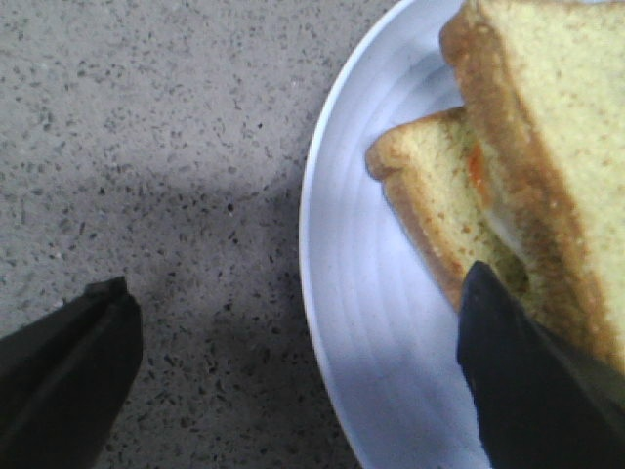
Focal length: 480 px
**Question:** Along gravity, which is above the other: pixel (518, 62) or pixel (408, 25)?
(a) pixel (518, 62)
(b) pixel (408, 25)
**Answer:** (a)

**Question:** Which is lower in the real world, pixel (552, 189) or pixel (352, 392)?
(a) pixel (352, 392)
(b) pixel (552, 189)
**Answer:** (a)

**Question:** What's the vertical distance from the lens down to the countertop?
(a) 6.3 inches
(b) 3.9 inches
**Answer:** (a)

